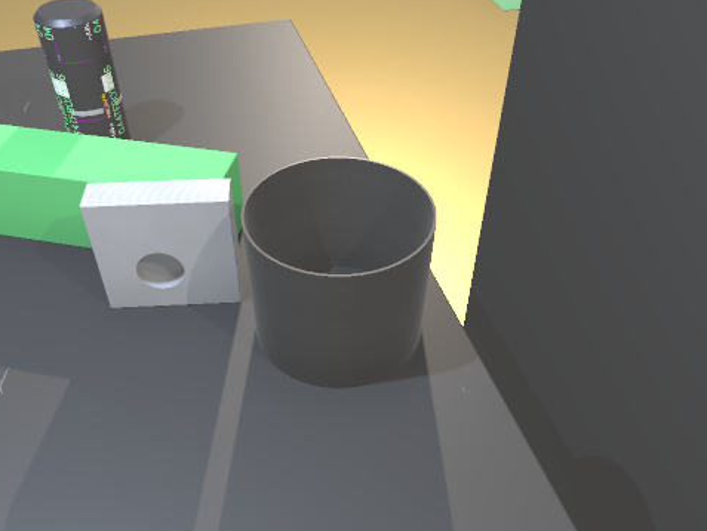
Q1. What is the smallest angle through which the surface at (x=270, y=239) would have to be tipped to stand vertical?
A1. 1 degree.

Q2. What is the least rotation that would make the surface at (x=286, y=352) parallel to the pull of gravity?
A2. 1 degree.

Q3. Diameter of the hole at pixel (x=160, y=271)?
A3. 3.2 centimetres.

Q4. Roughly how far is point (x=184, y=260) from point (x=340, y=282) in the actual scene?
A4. 14.0 centimetres.

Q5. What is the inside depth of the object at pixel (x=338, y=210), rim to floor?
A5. 9.6 centimetres.

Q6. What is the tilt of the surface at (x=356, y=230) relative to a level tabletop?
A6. 89 degrees.

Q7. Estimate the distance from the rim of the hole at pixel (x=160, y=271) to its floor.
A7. 1.3 centimetres.

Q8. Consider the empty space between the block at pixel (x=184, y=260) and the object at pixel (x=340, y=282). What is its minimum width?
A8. 1.4 centimetres.

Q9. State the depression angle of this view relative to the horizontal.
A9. 42 degrees.

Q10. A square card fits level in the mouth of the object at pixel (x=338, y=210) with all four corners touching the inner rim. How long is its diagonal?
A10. 11.5 centimetres.

